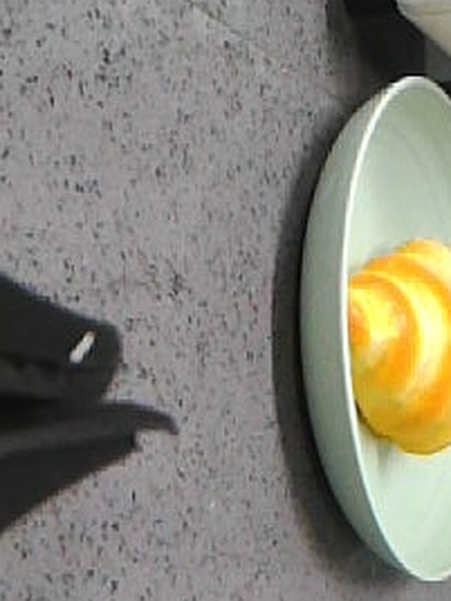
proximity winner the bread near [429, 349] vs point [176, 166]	point [176, 166]
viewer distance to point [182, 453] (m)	0.313
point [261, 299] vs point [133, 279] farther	point [261, 299]
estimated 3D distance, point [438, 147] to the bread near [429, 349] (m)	0.116
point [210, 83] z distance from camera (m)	0.340
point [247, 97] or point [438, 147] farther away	point [438, 147]
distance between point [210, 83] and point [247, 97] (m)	0.024
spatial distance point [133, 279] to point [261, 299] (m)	0.073
